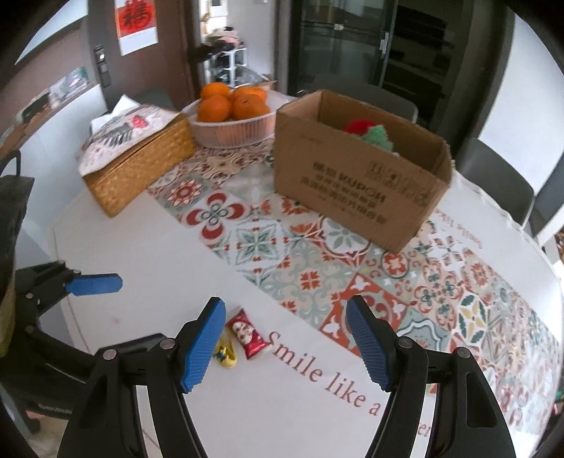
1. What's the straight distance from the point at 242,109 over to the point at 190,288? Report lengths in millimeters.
346 millimeters
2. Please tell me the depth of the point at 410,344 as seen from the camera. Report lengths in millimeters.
72 millimeters
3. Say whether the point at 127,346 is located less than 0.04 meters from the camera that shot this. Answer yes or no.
no
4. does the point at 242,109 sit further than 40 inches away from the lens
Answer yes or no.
no
